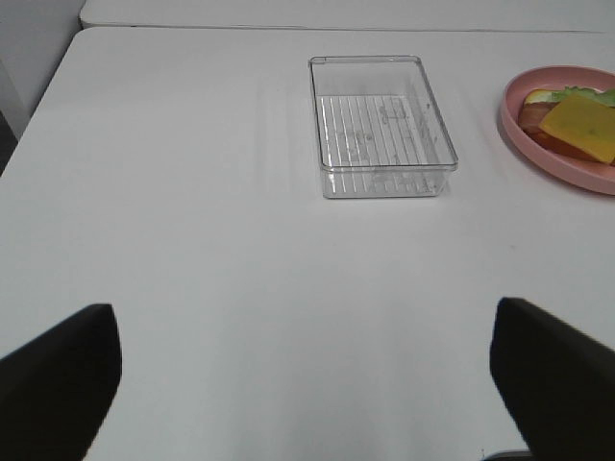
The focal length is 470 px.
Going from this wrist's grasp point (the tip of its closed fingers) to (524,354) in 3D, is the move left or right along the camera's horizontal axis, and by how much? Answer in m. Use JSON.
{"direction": "right", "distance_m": 0.049}

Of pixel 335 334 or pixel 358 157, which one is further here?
pixel 358 157

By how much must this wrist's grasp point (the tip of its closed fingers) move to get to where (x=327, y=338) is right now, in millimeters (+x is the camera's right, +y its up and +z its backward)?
(18, -73, -264)

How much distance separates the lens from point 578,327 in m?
0.40

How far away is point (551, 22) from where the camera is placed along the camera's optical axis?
736mm

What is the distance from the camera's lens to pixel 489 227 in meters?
0.47

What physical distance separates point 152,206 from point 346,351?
0.23 meters

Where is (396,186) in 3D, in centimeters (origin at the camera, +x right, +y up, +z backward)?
(9.2, 2.3, -48.2)

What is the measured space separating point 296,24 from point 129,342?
1.702 ft

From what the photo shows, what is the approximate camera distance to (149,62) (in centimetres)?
63.0

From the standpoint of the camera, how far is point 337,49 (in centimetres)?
66.8

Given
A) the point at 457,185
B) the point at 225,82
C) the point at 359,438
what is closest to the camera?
the point at 359,438

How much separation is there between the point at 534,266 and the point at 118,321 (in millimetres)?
368

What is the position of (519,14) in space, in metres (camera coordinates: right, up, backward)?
(0.334, 0.304, -0.748)

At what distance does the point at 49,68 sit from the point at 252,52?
0.26 metres

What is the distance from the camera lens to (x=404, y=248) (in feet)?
1.47

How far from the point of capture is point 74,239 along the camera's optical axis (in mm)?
440

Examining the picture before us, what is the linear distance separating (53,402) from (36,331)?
338mm

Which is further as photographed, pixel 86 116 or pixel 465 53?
pixel 465 53

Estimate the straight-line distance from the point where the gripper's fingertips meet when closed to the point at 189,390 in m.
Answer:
0.27

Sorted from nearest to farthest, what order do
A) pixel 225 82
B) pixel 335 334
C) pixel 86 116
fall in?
1. pixel 335 334
2. pixel 86 116
3. pixel 225 82

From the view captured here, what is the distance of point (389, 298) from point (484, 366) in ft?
0.29

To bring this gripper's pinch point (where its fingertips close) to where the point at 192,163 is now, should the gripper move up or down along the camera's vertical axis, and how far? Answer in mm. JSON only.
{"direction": "up", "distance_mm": 80}

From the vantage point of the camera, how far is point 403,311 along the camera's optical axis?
1.326 ft

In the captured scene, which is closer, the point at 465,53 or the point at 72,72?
the point at 72,72

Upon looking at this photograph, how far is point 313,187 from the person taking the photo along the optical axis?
494mm

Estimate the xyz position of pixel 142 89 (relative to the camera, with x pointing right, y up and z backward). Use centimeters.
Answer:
(-20.2, 14.8, -59.1)
